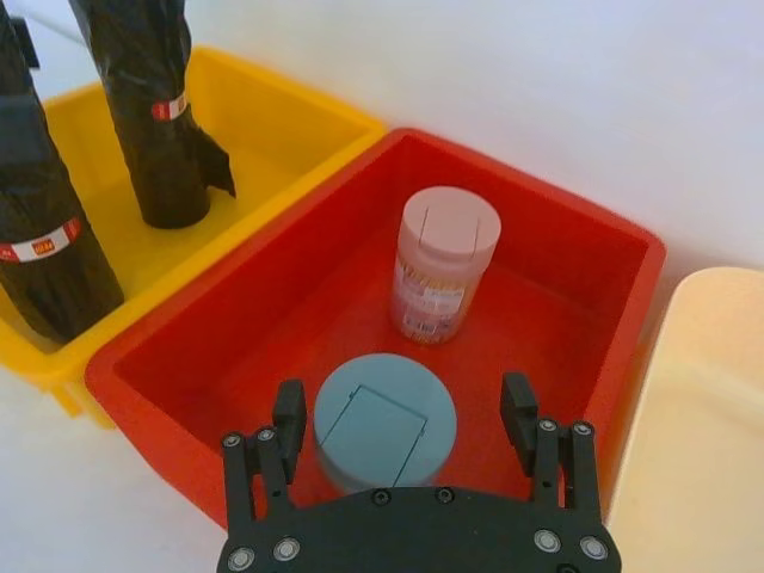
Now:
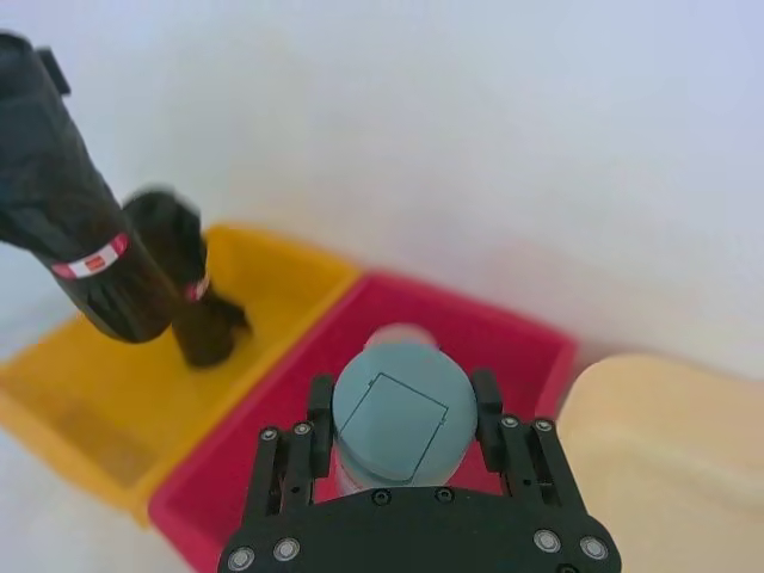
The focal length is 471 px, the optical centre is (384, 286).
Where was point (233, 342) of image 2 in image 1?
[208, 202]
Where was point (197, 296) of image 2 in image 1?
[170, 116]
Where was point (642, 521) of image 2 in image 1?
[711, 462]
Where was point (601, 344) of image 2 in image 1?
[694, 248]
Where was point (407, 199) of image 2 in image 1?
[476, 22]
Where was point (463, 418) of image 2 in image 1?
moved
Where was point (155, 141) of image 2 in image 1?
out of view
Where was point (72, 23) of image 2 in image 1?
out of view
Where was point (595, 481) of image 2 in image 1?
[656, 412]
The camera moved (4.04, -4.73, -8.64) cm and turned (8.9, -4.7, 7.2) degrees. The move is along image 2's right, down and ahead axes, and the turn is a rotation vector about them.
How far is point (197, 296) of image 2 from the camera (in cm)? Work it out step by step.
In image 1: (170, 116)
Lens distortion: small
Without the rotation = (170, 116) rotated by (-8.9, 4.7, -7.2) degrees = (208, 222)
Shift in y = 222 - 296 = -74 px
Pixels from centre = 222 - 286 = -64 px
Depth = (focal length * move down - pixels from centre * move ahead) / shift = (471 * (-4.73) - (-64) * (-8.64)) / (-74) = (-2227.83 - 552.96) / (-74) = -2780.79 / (-74) = 37.6 cm
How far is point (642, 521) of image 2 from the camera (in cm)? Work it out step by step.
In image 1: (711, 462)
Lens distortion: small
Without the rotation = (711, 462) rotated by (-8.9, 4.7, -7.2) degrees = (826, 514)
Shift in x = 826 - 642 = 184 px
Pixels from centre = 826 - 384 = 442 px
Depth = (focal length * move right - pixels from centre * move ahead) / shift = (471 * 4.04 - 442 * (-8.64)) / 184 = (1902.84 - (-3818.88)) / 184 = 5721.72 / 184 = 31.1 cm
